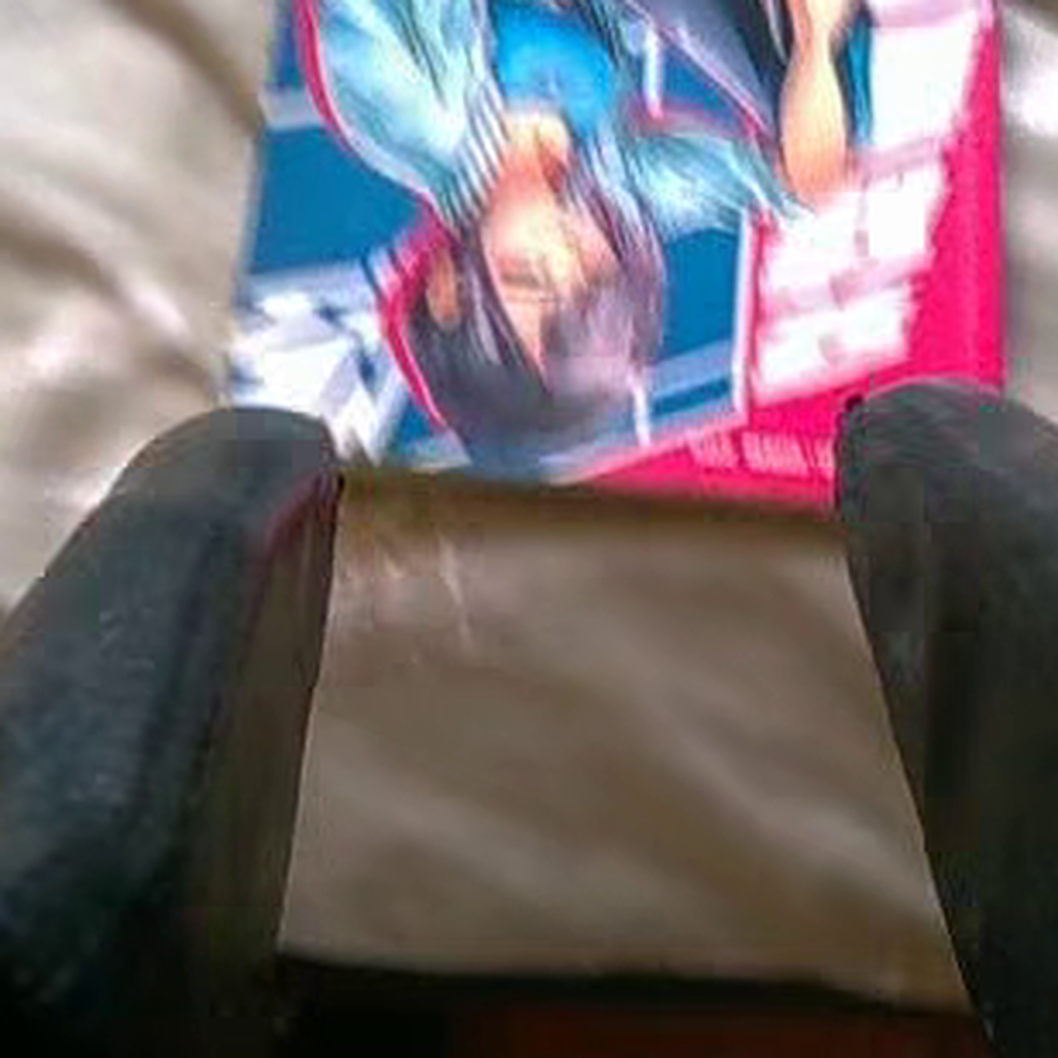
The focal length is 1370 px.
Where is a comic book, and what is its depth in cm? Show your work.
Location: (626, 170)
Endpoints: (284, 2), (992, 66)
Span in pixels = sqrt((992 - 284)^2 + (66 - 2)^2) = 711 px
Actual span: about 14.0 cm
Depth = focal length * actual span / span in pixels = 1370 * 14.0 / 711 = 27.0 cm
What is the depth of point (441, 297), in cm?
25.8
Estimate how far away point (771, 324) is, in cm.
25.8
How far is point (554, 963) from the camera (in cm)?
27.1
